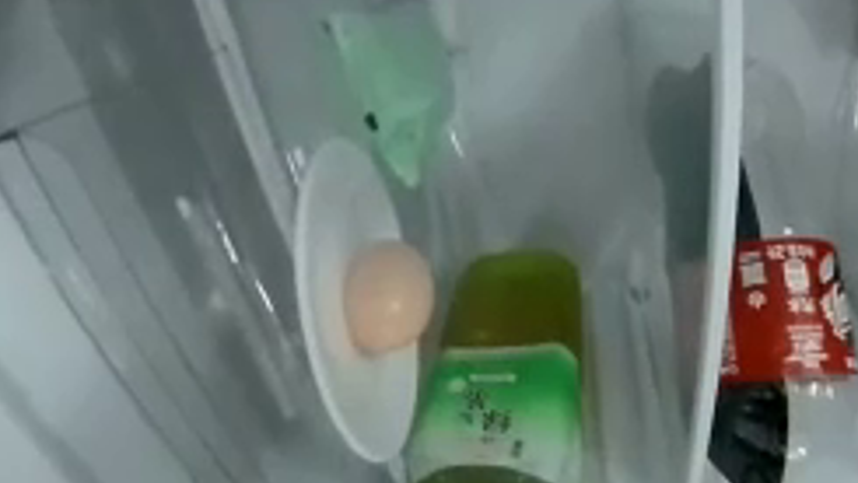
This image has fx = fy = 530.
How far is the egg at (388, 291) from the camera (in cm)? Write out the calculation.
True span ≈ 5.1 cm
Edges: (388, 243), (388, 355)
Apparent span = 355 - 243 = 112 px
Depth = focal length * true span / apparent span = 530 * 5.1 / 112 = 24.1 cm
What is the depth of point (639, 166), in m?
0.472
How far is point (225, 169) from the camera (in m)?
0.194
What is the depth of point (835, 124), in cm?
41.9
